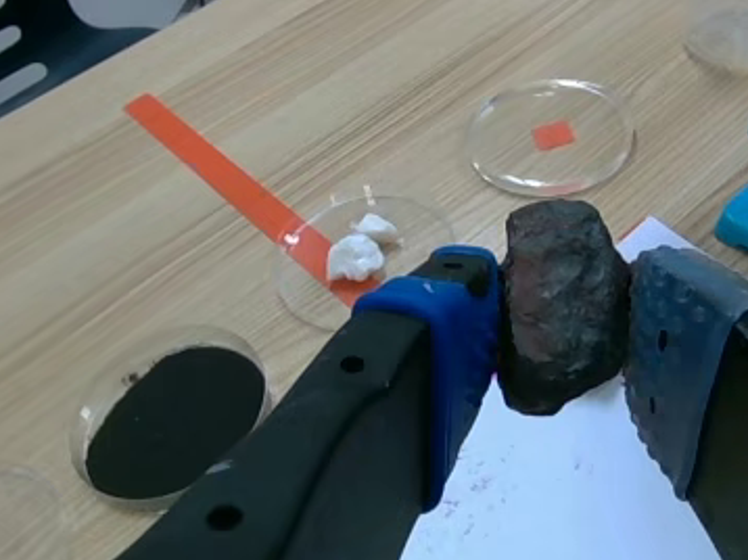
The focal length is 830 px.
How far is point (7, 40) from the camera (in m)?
1.080
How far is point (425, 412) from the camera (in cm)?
12.1
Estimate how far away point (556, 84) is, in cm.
48.9
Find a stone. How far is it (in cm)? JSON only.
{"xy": [563, 272], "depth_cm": 14.5}
